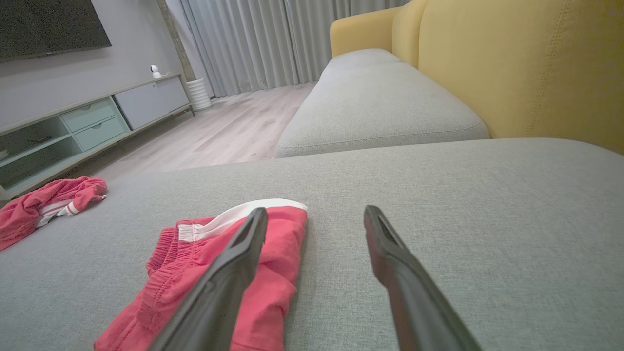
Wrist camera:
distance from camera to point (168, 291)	7.2in
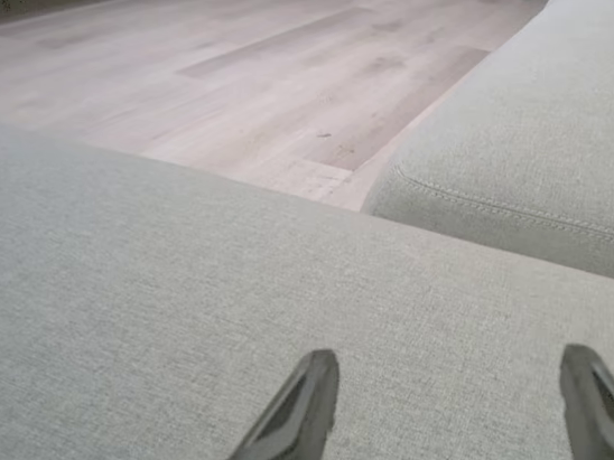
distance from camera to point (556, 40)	33.0in
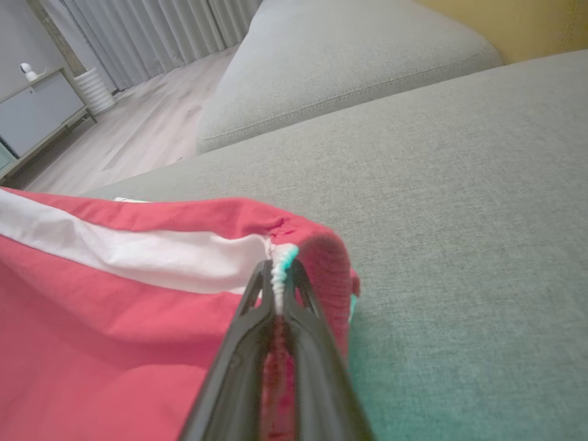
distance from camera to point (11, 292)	6.2in
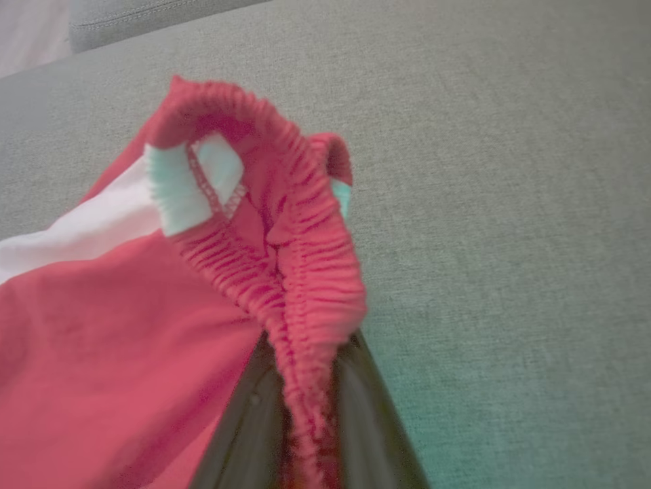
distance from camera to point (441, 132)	7.4in
